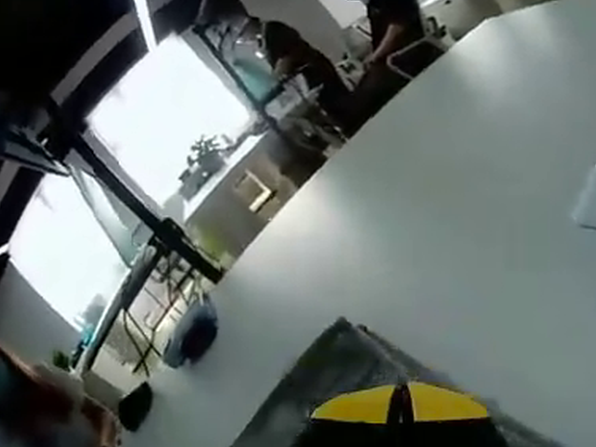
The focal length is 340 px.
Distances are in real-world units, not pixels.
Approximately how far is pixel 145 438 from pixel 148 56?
4.548 metres

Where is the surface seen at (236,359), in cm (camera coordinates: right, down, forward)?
(-7.0, 13.7, 32.5)

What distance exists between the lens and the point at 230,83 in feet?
13.454

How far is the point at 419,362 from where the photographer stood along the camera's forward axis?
16.4cm

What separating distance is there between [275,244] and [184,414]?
0.256m

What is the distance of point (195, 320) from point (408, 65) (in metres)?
1.760

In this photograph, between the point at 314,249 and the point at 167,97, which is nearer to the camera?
the point at 314,249

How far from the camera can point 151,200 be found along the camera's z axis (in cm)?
404.1

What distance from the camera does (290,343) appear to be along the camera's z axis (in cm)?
27.3

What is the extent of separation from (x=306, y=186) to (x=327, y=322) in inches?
12.81

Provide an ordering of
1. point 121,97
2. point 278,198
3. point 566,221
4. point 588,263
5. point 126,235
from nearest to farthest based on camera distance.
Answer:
1. point 588,263
2. point 566,221
3. point 126,235
4. point 278,198
5. point 121,97

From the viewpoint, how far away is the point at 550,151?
192 mm

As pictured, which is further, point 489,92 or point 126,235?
point 126,235

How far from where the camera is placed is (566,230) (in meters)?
0.143

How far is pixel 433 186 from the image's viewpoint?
0.915 ft

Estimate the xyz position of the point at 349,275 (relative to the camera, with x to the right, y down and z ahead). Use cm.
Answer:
(4.3, 4.4, 28.0)

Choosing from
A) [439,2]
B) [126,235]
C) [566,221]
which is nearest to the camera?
[566,221]

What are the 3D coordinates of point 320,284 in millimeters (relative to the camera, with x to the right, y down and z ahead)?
(20, 55, 304)

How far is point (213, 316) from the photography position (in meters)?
0.431

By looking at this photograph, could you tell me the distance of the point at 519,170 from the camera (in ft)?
0.678

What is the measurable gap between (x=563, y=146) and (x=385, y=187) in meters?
0.187

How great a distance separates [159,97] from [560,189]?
4.525m

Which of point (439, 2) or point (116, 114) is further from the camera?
point (116, 114)
